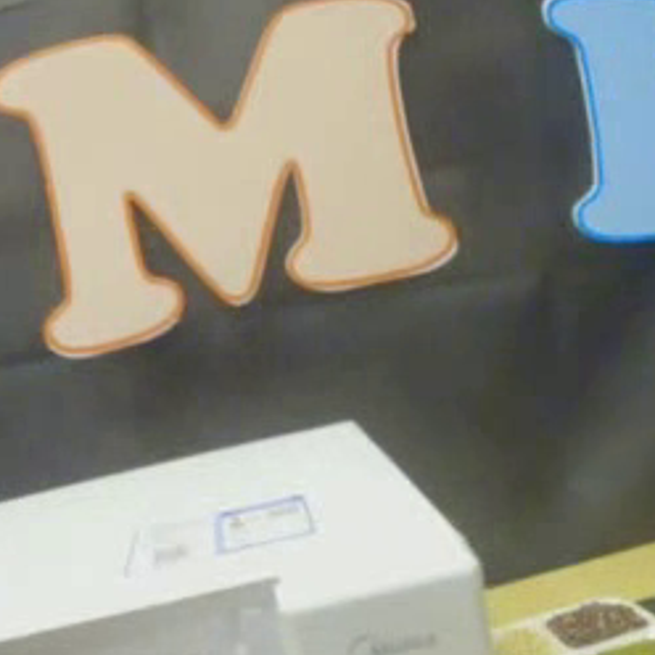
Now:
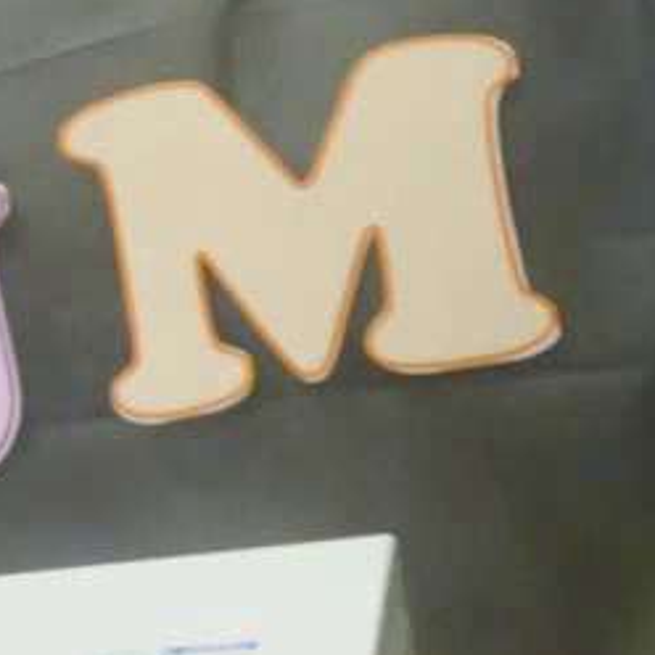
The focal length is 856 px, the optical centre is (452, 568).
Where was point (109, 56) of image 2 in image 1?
[27, 17]
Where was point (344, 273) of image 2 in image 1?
[265, 204]
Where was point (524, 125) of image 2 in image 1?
[419, 71]
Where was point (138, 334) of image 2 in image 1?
[70, 272]
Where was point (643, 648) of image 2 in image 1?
[554, 523]
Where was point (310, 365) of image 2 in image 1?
[235, 290]
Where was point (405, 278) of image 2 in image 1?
[320, 206]
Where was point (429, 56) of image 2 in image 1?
[336, 12]
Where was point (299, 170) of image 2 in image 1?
[221, 113]
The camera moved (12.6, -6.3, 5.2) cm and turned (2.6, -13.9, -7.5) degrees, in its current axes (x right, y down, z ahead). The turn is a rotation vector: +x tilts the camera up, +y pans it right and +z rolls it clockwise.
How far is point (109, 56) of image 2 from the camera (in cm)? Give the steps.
In image 1: (27, 17)
Lens distortion: too large to triangulate
Depth by eye ≈ 53.3 cm
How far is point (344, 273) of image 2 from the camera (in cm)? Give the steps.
In image 1: (265, 204)
Lens distortion: too large to triangulate
Depth by eye ≈ 60.2 cm
